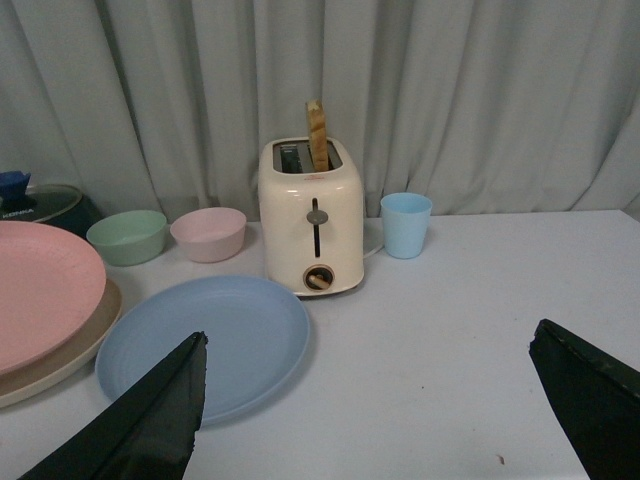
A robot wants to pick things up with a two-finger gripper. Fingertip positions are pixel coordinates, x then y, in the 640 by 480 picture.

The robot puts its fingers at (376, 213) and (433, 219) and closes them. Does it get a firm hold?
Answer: Yes

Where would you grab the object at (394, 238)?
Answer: [[375, 215], [434, 221]]

